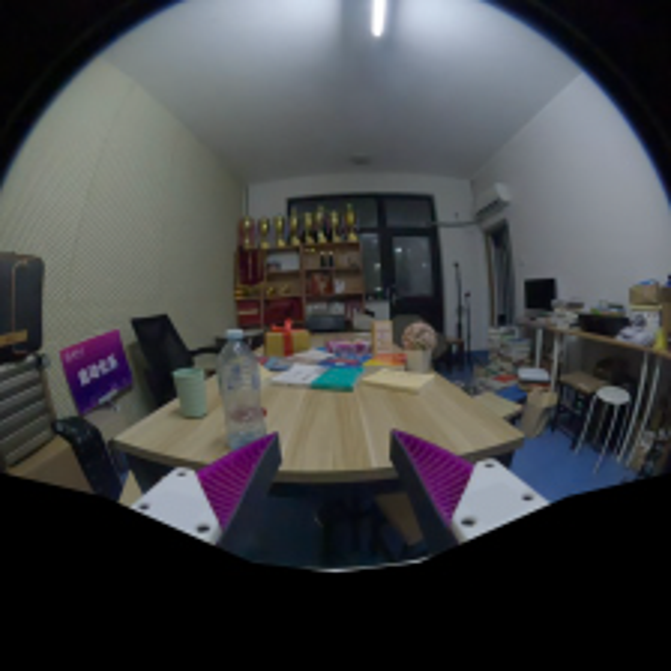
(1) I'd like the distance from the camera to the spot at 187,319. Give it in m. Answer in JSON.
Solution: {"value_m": 2.391}
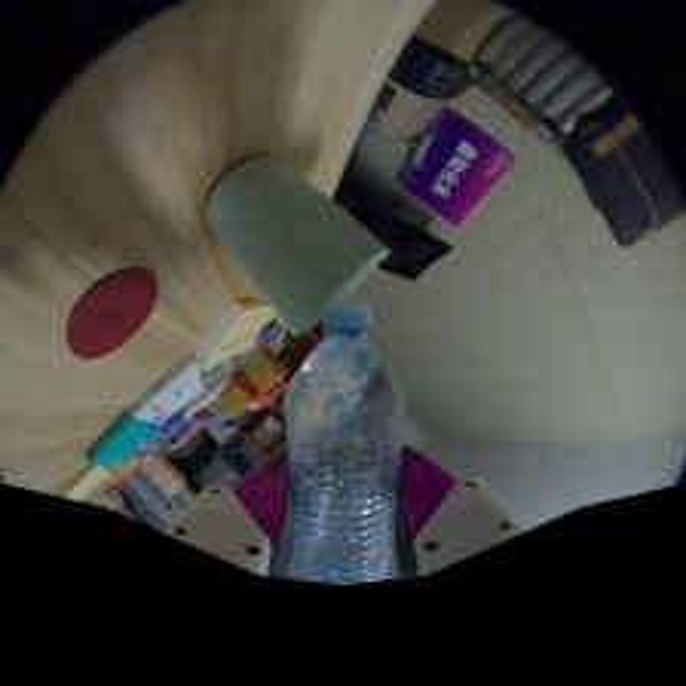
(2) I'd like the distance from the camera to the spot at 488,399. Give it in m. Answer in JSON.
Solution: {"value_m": 2.228}
